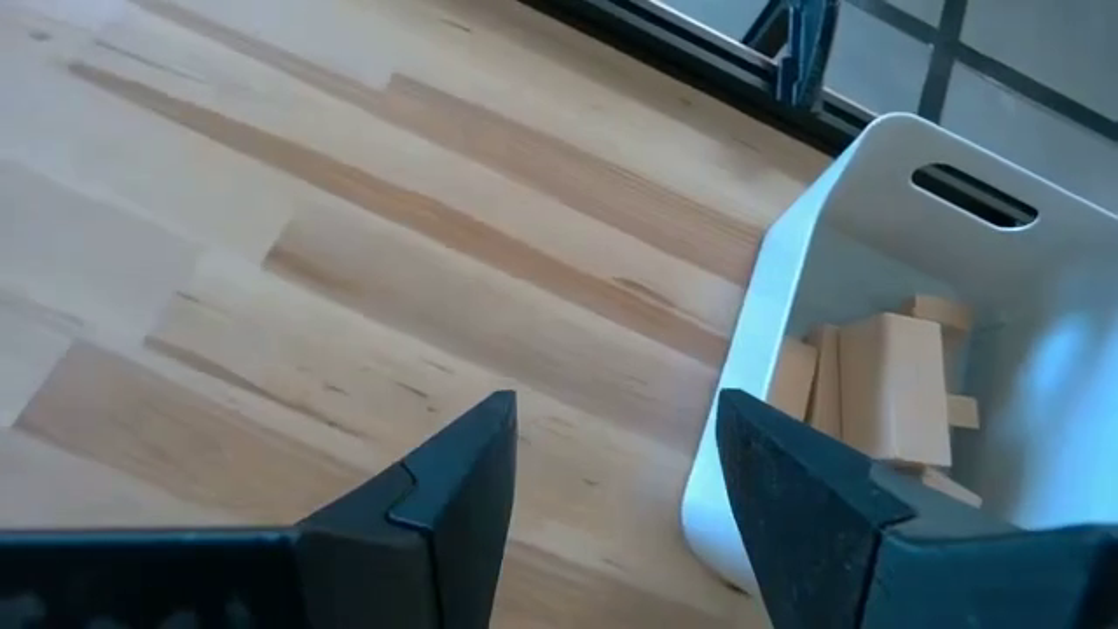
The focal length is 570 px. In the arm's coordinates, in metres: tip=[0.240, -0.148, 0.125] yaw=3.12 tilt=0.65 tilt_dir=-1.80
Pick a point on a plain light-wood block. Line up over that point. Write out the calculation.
Plain light-wood block: at (891, 350)
Going straight down, the gripper lands at: (543, 448)
Gap right in the picture: about 0.147 m
Gap up in the picture: about 0.040 m
Picture right, in the arm's axes = (cos(yaw), sin(yaw)) = (cos(3.12), sin(3.12)) = (-1.000, 0.022)
Picture up, in the arm's axes = (-sin(yaw), cos(yaw)) = (-0.022, -1.000)
Move = gap right * picture right + gap up * picture up = 0.147 * (-1.000, 0.022) + 0.040 * (-0.022, -1.000) = (-0.148, -0.037) m
New position = tip + move = (0.240, -0.148) + (-0.148, -0.037) = (0.092, -0.185) m
Distance to move = sqrt((-0.148)^2 + (-0.037)^2) = 0.153 m
Lined up already (within 0.02 m)? 0.153 >= 0.02, so no
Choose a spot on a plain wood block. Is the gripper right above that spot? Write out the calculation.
Plain wood block: at (790, 392)
Going straight down, the gripper lands at: (543, 448)
Gap right in the picture: about 0.112 m
Gap up in the picture: about 0.025 m
Picture right, in the arm's axes = (cos(yaw), sin(yaw)) = (cos(3.12), sin(3.12)) = (-1.000, 0.022)
Picture up, in the arm's axes = (-sin(yaw), cos(yaw)) = (-0.022, -1.000)
Move = gap right * picture right + gap up * picture up = 0.112 * (-1.000, 0.022) + 0.025 * (-0.022, -1.000) = (-0.113, -0.023) m
New position = tip + move = (0.240, -0.148) + (-0.113, -0.023) = (0.127, -0.171) m
Distance to move = sqrt((-0.113)^2 + (-0.023)^2) = 0.115 m
Lined up (within 0.02 m)? 0.115 >= 0.02, so no
